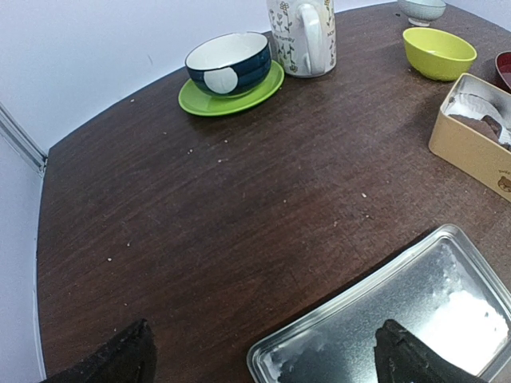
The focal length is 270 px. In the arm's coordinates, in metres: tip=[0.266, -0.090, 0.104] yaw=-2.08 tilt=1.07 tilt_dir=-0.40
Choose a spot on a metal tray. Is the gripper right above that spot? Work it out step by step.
Metal tray: at (439, 289)
Going straight down, the gripper lands at: (290, 353)
Error right in the image ~ 0.116 m
Error up in the image ~ 0.032 m
Image right, in the arm's axes = (cos(yaw), sin(yaw)) = (cos(-2.08), sin(-2.08)) = (-0.487, -0.873)
Image up, in the arm's axes = (-sin(yaw), cos(yaw)) = (0.873, -0.487)
Move = error right * image right + error up * image up = 0.116 * (-0.487, -0.873) + 0.032 * (0.873, -0.487) = (-0.029, -0.117) m
New position = tip + move = (0.266, -0.090) + (-0.029, -0.117) = (0.237, -0.207) m
Distance to move = sqrt((-0.029)**2 + (-0.117)**2) = 0.121 m
Lined up (within 0.02 m)? 0.121 >= 0.02, so no
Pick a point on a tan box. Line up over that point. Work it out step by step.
Tan box: at (455, 141)
Going straight down, the gripper lands at: (290, 353)
Error right in the image ~ 0.172 m
Error up in the image ~ 0.153 m
Image right, in the arm's axes = (cos(yaw), sin(yaw)) = (cos(-2.08), sin(-2.08)) = (-0.487, -0.873)
Image up, in the arm's axes = (-sin(yaw), cos(yaw)) = (0.873, -0.487)
Move = error right * image right + error up * image up = 0.172 * (-0.487, -0.873) + 0.153 * (0.873, -0.487) = (0.050, -0.225) m
New position = tip + move = (0.266, -0.090) + (0.050, -0.225) = (0.316, -0.315) m
Distance to move = sqrt(0.050**2 + (-0.225)**2) = 0.230 m
Lined up to begin with (within 0.02 m)? 0.230 >= 0.02, so no
